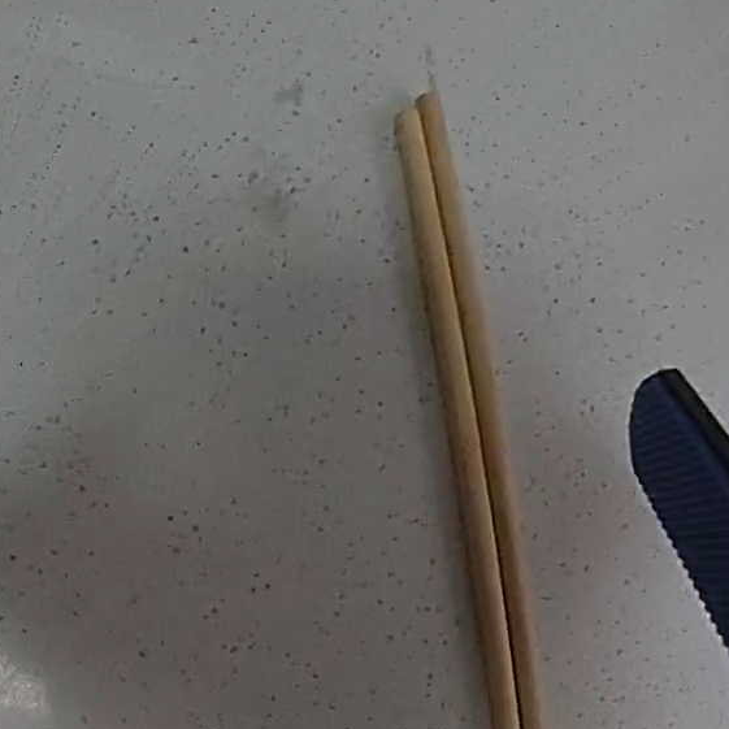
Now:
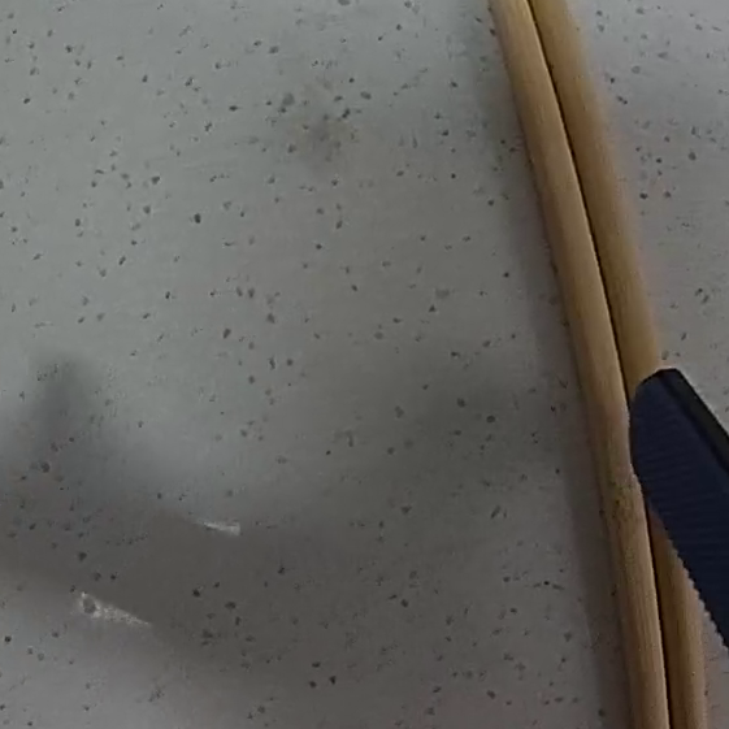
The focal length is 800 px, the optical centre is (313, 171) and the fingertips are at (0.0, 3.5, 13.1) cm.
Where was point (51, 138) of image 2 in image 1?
[73, 178]
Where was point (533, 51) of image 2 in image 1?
[423, 163]
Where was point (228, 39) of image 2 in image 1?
[212, 127]
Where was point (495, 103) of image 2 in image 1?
[394, 195]
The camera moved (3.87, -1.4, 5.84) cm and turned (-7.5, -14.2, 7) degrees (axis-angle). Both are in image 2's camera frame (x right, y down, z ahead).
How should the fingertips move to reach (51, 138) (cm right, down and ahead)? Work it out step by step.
Same point in image 1: (73, 178)
Lens distortion: small
Corrected for the turn = (73, 178) rotated by (7.5, 14.2, -7) degrees = (273, 91)
Parallax in x = 273 - 51 = 222 px
Pixels from centre = 273 - 313 = -40 px
Depth = (focal length · move right - pixels from centre · move ahead) / parallax = (800 · 3.87 - (-40) · 5.84) / 222 = (3096 - (-233.6)) / 222 = 3329.6 / 222 = 15.0 cm
Right of the camera ≈ -5.1 cm
Down from the camera ≈ -0.6 cm
Offset = (right, down, depth) - fingertips = (-5.1, -0.6, 15.0) - (0.0, 3.5, 13.1) = (-5.1, -4.1, 1.9) cm
Between the fingers? no
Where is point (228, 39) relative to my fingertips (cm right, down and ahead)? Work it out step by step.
Same point in image 1: (212, 127)
Lens distortion: small
Corrected for the turn = (212, 127) rotated by (7.5, 14.2, -7) degrees = (400, 21)
Parallax in x = 400 - 228 = 172 px
Pixels from centre = 400 - 313 = 87 px
Depth = (focal length · move right - pixels from centre · move ahead) / parallax = (800 · 3.87 - 87 · 5.84) / 172 = (3096 - 508.08) / 172 = 2587.92 / 172 = 15.0 cm
Right of the camera = (x - centre x) · depth / focal length = (228 - 313) · 15.0 / 800 = -1.6 cm
Down from the camera = (y - centre y) · depth / focal length = (39 - 171) · 15.0 / 800 = -2.5 cm
Offset = (right, down, depth) - fingertips = (-1.6, -2.5, 15.0) - (0.0, 3.5, 13.1) = (-1.6, -6.0, 1.9) cm
Between the fingers? no
